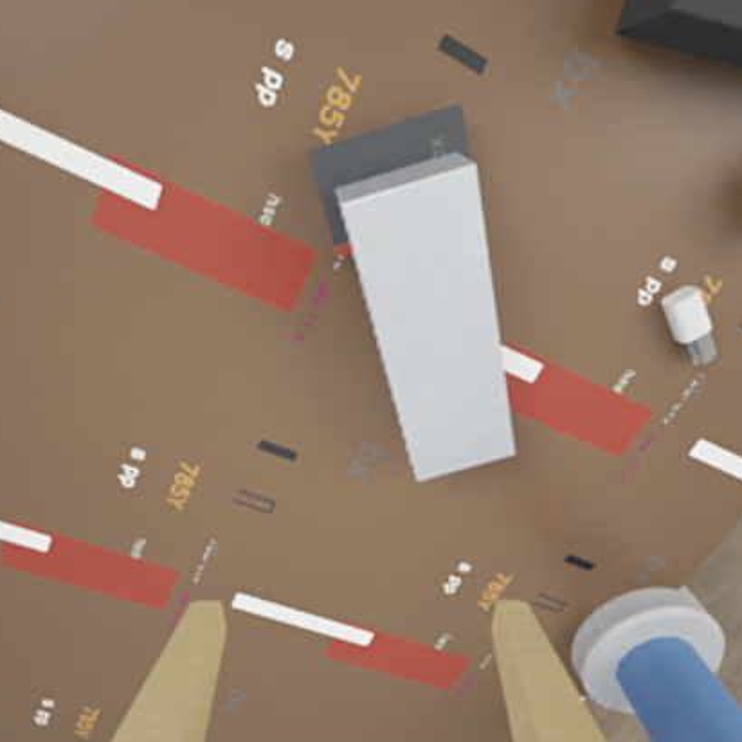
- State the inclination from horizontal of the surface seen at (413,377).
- approx. 9 degrees
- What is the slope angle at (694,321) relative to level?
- approx. 0 degrees
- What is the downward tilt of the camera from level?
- approx. 69 degrees
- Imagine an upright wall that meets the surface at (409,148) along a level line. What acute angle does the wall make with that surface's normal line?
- approx. 0 degrees
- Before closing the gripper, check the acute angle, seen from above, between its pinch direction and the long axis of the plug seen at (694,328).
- approx. 58 degrees
